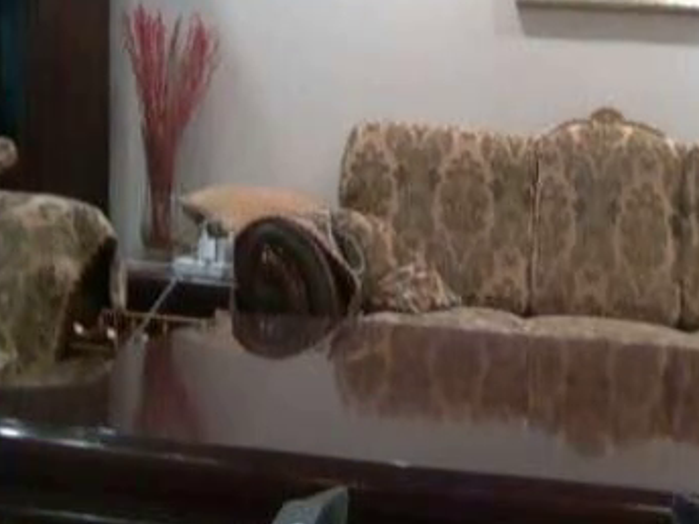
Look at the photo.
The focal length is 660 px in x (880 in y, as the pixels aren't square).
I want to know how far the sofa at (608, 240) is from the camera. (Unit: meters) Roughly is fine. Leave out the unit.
2.3
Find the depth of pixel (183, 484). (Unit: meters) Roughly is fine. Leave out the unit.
0.7
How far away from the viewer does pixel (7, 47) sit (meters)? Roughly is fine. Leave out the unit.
2.9
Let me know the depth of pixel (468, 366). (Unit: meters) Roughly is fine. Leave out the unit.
1.0
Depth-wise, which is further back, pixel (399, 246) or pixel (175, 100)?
pixel (175, 100)
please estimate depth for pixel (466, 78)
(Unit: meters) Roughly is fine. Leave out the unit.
2.8
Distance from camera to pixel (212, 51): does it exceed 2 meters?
yes
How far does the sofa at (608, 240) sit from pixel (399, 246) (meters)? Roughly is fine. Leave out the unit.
0.8
